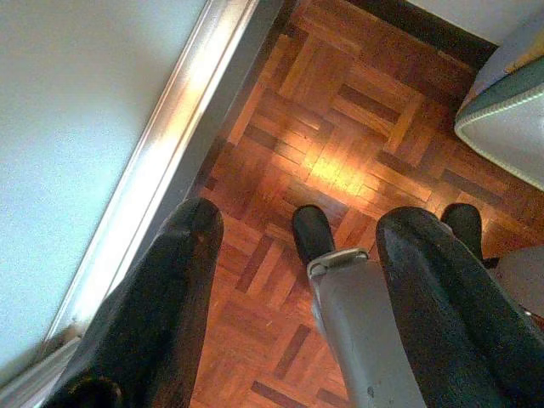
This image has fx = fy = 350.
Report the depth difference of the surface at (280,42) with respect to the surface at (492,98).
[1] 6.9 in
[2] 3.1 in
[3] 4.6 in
[1]

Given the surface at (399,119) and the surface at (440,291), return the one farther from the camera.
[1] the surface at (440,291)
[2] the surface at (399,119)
[2]

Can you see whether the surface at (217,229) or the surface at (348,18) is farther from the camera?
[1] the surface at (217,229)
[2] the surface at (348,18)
[2]

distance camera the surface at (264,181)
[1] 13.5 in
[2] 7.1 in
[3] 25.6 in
[3]

